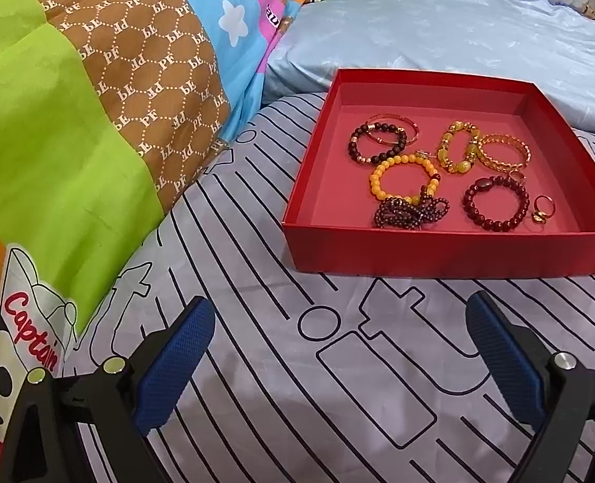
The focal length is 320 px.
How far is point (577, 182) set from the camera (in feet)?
0.65

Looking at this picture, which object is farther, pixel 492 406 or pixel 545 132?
pixel 545 132

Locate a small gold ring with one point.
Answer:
(543, 208)

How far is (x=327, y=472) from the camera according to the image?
13.9 centimetres

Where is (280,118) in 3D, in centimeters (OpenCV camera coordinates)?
(-2.2, -14.5, 36.3)

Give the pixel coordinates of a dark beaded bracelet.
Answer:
[373,143]

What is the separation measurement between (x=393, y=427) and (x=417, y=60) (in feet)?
1.29

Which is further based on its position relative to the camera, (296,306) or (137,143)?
(137,143)

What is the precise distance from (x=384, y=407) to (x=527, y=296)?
119 millimetres

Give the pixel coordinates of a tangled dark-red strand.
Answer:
(407, 212)

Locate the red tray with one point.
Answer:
(447, 253)

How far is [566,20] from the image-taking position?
519mm

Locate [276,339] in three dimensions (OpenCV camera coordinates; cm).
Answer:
(-1.4, 6.1, 19.4)

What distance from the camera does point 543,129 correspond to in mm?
255

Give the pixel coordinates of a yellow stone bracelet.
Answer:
[457, 148]

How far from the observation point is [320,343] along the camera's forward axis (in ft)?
0.62

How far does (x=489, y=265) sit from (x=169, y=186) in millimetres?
275

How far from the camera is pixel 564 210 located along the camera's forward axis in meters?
0.21

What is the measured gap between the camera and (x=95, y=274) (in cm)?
23.2

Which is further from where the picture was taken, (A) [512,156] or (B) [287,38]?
(B) [287,38]

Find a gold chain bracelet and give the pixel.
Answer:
(502, 152)

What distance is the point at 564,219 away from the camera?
0.20m

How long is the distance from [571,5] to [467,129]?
995 millimetres
